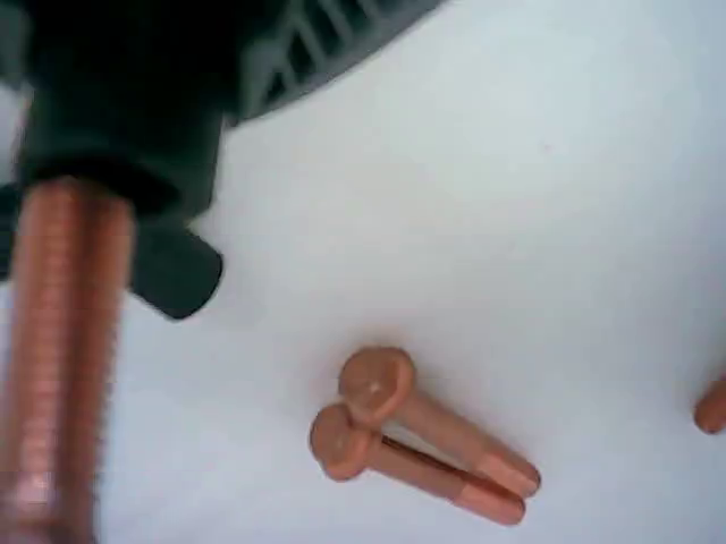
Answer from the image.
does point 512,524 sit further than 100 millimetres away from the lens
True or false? true
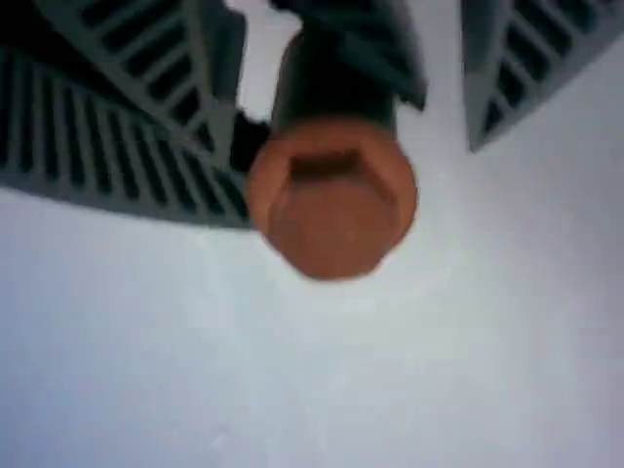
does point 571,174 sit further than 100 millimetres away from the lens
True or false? true
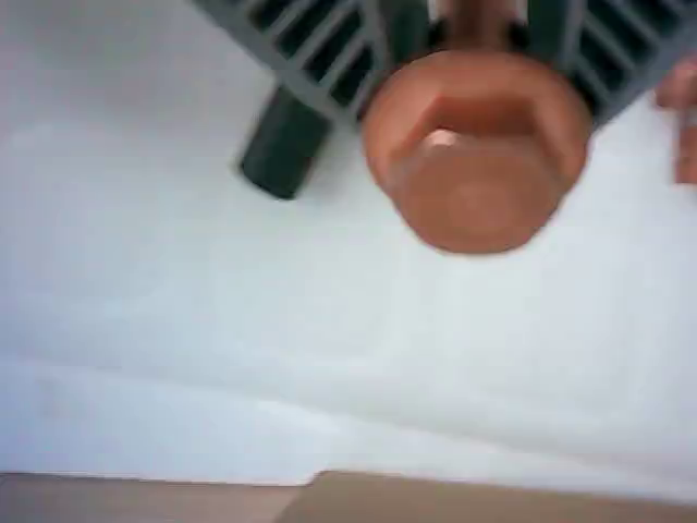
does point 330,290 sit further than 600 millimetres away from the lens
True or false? false
